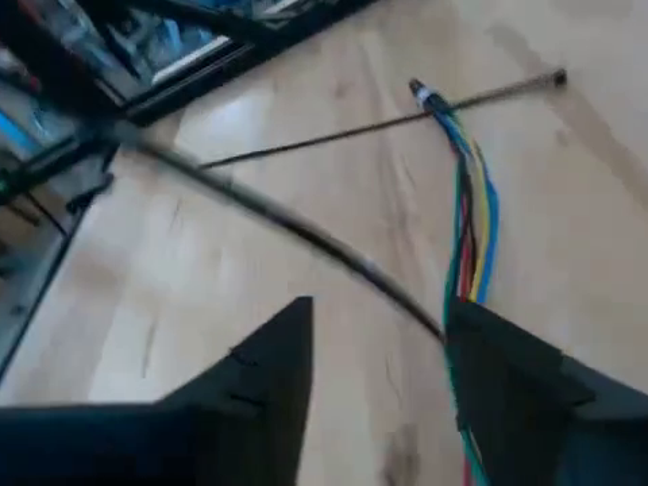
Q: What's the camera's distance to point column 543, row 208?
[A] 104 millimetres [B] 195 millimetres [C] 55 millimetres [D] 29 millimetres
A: B
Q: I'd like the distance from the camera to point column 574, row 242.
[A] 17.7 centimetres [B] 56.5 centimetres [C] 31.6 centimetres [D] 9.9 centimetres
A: A
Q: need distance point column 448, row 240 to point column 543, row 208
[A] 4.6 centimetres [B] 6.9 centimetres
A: A
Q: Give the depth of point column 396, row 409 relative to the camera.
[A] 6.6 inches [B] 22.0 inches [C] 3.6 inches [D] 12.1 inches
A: A
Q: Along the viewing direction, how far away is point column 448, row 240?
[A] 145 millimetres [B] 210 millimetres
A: B
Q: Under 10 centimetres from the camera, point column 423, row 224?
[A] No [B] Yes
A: A
